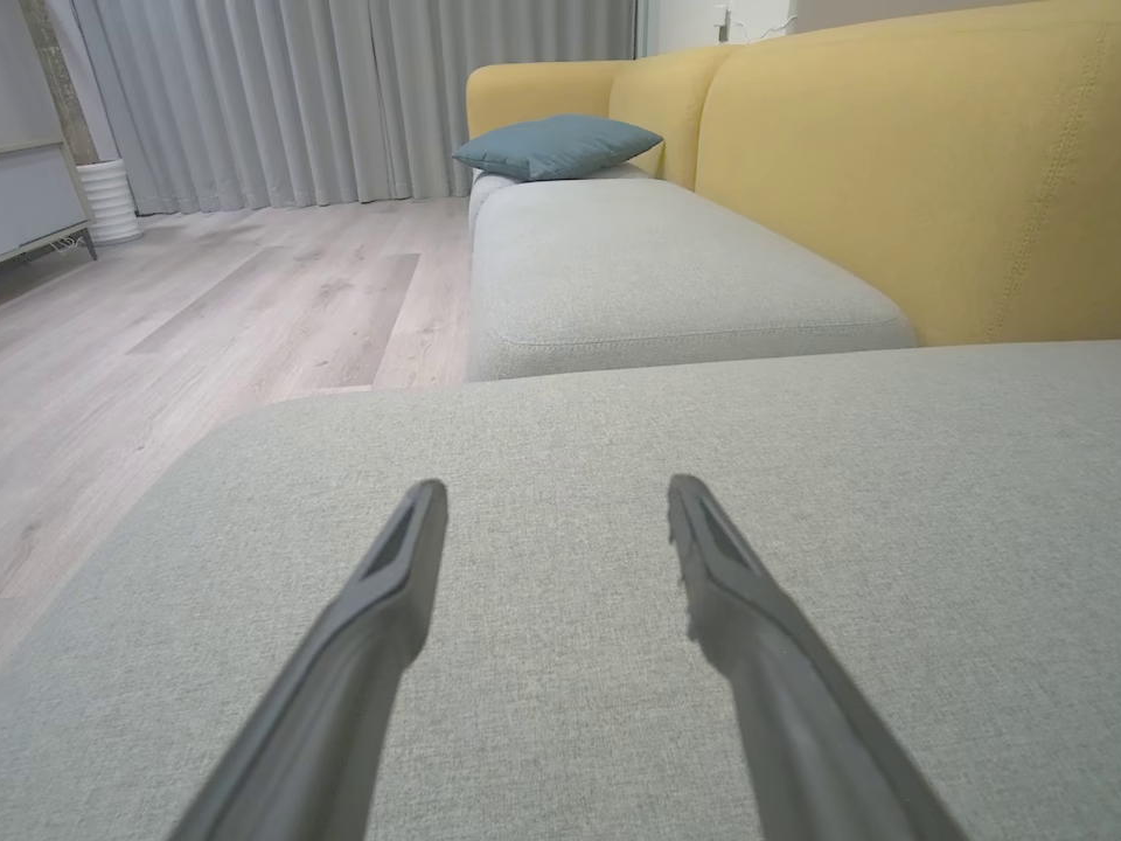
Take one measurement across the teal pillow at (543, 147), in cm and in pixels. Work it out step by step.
True span ≈ 65.3 cm
Edge pixels: (454, 154), (662, 140)
Apparent span = sqrt((662 - 454)^2 + (154 - 140)^2) = 208 px
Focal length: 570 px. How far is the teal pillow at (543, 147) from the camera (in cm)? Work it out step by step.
Depth = focal length * true span / apparent span = 570 * 65.3 / 208 = 178.9 cm
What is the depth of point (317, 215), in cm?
322.7
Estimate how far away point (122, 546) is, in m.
0.348
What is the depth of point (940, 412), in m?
0.399
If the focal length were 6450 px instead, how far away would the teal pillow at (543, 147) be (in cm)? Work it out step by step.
Depth = focal length * true span / apparent span = 6450 * 65.3 / 208 = 2024.9 cm
